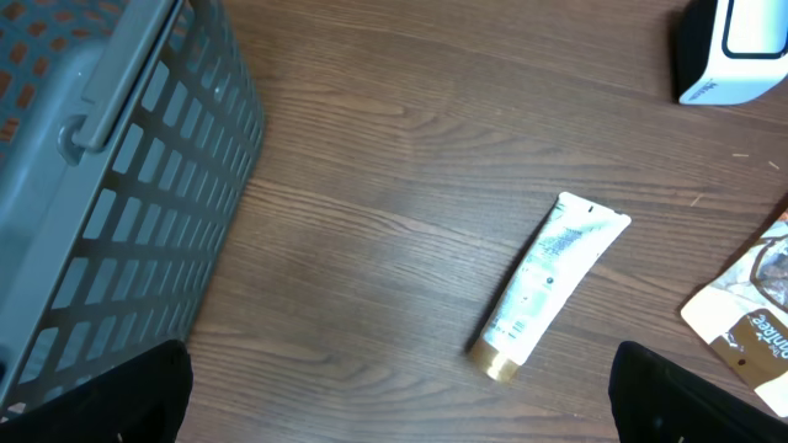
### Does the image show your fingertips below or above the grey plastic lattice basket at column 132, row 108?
Below.

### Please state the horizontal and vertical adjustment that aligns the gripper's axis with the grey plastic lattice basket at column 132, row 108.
Left by 12.6 centimetres, up by 3.8 centimetres.

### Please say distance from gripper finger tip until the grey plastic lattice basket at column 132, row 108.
18.0 centimetres.

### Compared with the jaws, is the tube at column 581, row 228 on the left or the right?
Right.

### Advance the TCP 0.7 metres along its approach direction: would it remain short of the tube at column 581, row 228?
No.

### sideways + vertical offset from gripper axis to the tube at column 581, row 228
Right by 19.0 centimetres, down by 11.3 centimetres.

